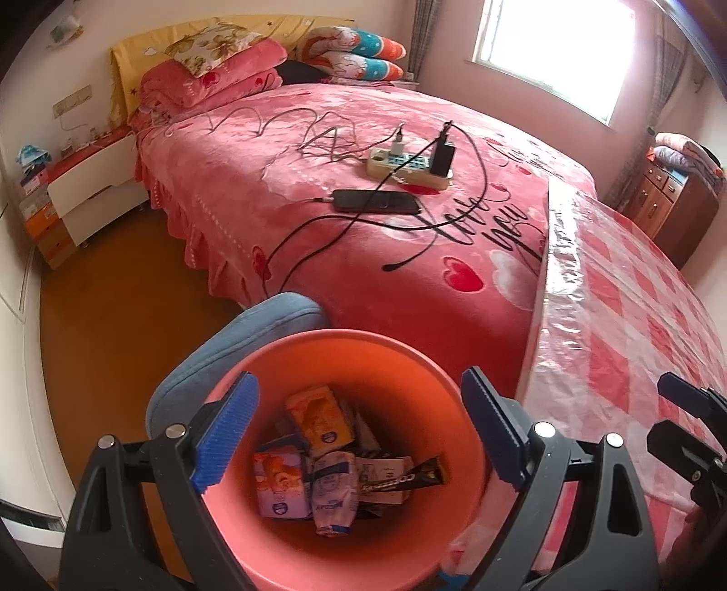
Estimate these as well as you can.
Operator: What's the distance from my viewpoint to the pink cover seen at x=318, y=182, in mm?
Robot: 453mm
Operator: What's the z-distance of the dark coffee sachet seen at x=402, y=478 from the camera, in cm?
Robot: 21.9cm
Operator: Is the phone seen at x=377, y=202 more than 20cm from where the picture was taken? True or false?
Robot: true
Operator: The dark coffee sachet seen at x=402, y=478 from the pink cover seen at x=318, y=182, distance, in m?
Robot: 0.450m
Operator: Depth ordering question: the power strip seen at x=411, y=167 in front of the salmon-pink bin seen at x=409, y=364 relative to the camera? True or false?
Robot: false
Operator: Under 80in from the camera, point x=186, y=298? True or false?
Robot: true
